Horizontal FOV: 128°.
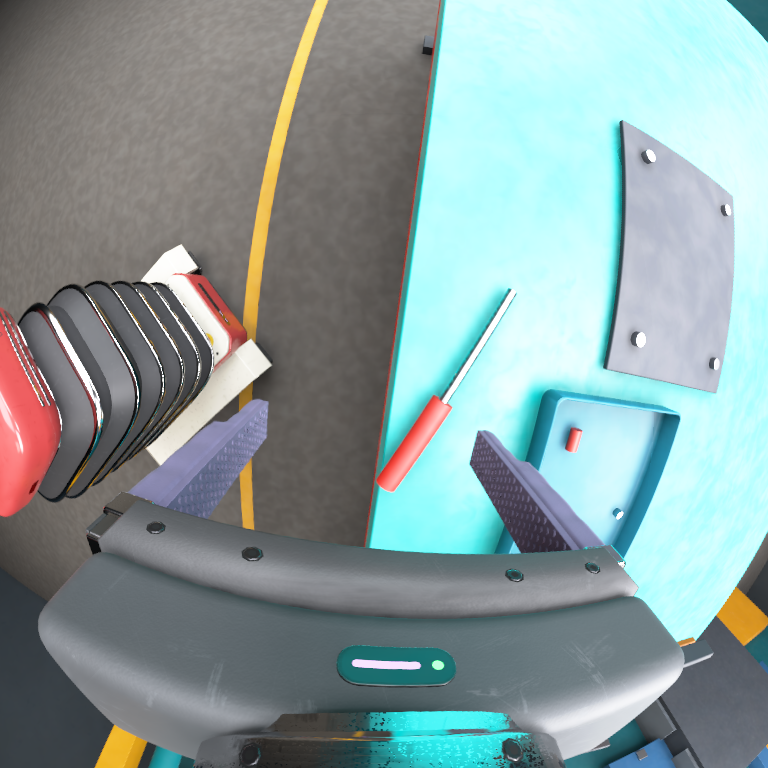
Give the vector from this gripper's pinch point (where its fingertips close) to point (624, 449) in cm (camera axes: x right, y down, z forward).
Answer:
(30.0, 4.9, 13.8)

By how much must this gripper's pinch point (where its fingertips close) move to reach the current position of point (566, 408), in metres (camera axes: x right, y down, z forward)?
(0.199, -0.005, 0.122)

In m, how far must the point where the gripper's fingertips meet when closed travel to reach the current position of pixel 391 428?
0.123

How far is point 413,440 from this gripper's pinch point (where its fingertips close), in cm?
11.1

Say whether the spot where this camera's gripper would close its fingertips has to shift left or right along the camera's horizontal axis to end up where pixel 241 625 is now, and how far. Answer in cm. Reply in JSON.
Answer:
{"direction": "left", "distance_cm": 1.6}

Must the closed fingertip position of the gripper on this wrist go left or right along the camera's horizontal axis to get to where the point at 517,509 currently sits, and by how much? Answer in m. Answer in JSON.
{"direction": "right", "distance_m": 0.066}

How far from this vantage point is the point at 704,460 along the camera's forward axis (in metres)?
0.364

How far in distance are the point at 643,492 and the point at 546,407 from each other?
0.723ft

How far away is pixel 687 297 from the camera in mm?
294

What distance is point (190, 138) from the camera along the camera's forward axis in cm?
90.1

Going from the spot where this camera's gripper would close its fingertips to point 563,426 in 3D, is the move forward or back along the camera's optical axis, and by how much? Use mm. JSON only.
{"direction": "forward", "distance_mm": 126}

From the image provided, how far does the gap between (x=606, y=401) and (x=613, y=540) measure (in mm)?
240

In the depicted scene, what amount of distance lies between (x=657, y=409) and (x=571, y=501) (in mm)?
149

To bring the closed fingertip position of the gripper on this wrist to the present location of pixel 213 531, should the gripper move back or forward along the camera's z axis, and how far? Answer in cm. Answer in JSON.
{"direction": "back", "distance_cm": 13.9}

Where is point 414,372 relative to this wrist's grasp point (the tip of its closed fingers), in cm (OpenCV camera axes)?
(3.5, -4.1, 11.0)

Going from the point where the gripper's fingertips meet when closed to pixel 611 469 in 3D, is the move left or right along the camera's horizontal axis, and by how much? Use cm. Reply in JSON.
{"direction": "right", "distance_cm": 28.5}

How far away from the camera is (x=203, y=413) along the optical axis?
3.219 ft

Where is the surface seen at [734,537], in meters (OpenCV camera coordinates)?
(0.789, 0.345, 0.428)

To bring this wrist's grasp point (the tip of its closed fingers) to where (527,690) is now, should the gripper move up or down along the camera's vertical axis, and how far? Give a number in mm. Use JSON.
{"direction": "down", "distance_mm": 18}

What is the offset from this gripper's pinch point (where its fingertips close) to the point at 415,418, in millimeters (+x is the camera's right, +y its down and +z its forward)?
(37, 2, 120)
